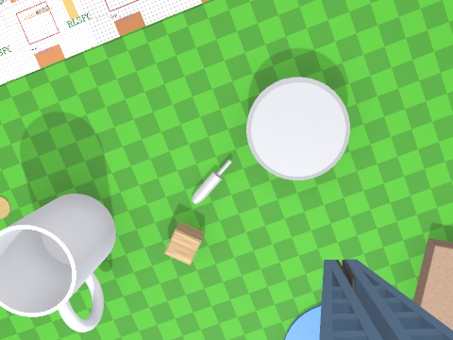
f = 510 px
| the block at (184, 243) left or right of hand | Left |
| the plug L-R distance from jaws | Left: 6.3 cm |
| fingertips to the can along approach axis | 27.2 cm |
